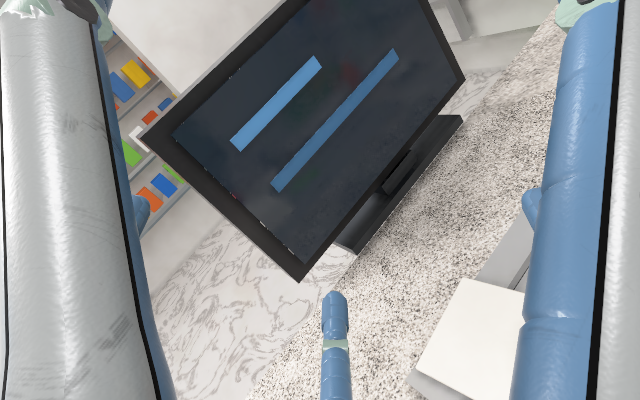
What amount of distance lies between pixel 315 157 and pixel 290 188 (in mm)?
88

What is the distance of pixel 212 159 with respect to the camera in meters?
0.739

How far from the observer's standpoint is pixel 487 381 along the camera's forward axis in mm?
553

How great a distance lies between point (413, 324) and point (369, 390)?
0.142 meters

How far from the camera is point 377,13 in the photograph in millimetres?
874

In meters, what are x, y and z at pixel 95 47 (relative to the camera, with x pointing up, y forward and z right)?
(0.024, 0.063, -0.036)

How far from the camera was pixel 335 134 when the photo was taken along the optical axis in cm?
87.3

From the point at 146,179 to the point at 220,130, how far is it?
3.150m

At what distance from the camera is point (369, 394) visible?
2.280ft

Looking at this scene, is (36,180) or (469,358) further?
(469,358)

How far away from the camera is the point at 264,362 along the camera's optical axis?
7.501 ft

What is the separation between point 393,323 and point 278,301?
1.921 m

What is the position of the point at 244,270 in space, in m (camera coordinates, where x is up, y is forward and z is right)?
(-0.558, 3.109, -0.598)

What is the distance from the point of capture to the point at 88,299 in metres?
0.041

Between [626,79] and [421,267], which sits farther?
[421,267]

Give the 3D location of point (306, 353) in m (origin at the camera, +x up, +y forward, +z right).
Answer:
(-0.331, 0.847, -0.029)

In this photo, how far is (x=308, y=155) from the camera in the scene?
0.843 meters

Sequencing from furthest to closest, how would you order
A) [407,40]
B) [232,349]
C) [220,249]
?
[220,249], [232,349], [407,40]

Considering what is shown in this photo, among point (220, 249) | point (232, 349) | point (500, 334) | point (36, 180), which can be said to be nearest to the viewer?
point (36, 180)

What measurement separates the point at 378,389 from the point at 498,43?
271.3 centimetres

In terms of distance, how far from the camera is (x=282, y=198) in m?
0.832

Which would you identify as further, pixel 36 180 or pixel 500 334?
pixel 500 334

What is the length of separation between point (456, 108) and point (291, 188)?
2.394 m
